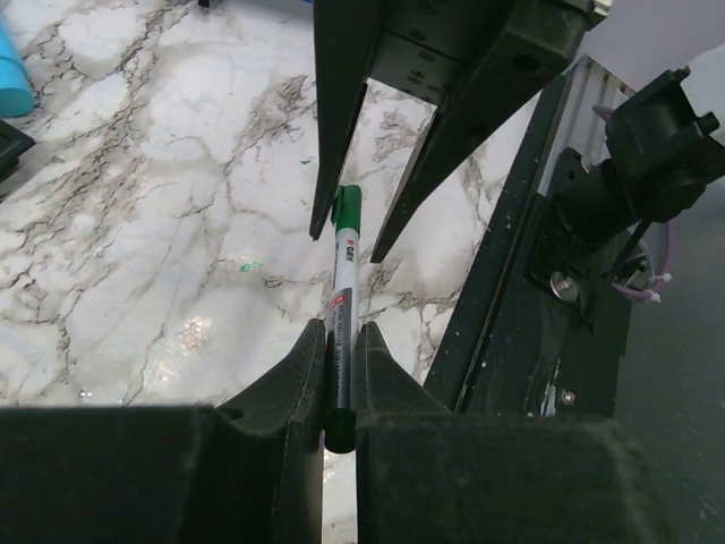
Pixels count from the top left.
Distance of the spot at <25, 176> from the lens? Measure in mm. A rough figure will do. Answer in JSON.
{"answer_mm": 261}
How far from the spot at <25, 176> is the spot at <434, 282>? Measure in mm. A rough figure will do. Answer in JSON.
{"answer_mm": 277}
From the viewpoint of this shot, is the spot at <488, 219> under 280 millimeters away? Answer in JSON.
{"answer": false}
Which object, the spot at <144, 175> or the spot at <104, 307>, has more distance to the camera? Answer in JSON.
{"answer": "spot at <144, 175>"}
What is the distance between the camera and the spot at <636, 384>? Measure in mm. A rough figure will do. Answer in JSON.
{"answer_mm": 379}
